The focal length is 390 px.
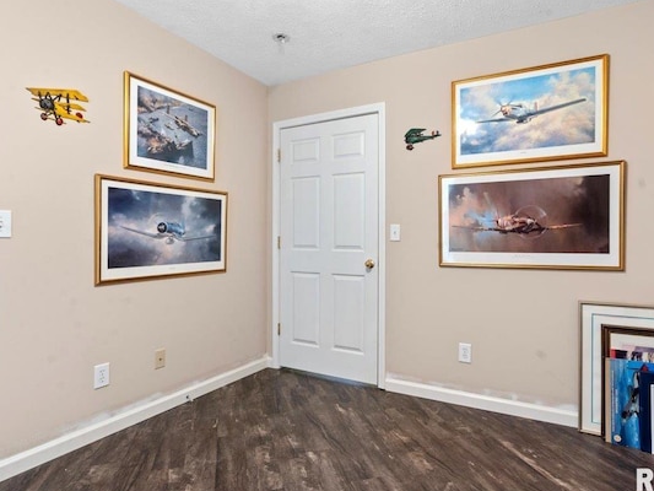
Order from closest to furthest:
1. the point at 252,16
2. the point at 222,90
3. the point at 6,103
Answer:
1. the point at 6,103
2. the point at 252,16
3. the point at 222,90

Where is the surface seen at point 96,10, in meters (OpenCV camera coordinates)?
(-1.31, -1.34, 2.24)

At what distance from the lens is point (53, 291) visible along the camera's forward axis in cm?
210

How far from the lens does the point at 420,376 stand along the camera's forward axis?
2.83 m

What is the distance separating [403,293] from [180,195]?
175 cm

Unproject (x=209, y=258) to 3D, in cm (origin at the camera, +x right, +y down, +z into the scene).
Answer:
(-89, 10, 297)

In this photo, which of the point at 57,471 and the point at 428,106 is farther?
the point at 428,106

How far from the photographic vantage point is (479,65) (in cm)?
261

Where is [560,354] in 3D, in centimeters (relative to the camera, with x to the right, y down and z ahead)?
(147, 68, 238)

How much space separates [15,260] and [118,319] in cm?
64

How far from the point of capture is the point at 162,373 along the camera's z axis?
8.72 ft

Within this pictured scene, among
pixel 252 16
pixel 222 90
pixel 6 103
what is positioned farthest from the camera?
pixel 222 90

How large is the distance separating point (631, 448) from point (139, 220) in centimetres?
314

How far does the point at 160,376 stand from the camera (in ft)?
8.66

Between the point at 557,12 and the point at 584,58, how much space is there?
1.06ft

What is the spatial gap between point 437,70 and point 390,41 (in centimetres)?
39

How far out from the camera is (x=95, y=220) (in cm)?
227

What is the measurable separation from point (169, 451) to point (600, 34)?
346 centimetres

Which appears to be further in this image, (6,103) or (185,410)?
(185,410)

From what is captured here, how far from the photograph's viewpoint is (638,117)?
2164 mm

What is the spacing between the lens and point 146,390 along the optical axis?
2.55m

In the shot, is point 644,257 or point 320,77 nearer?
point 644,257

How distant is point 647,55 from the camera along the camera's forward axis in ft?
7.01
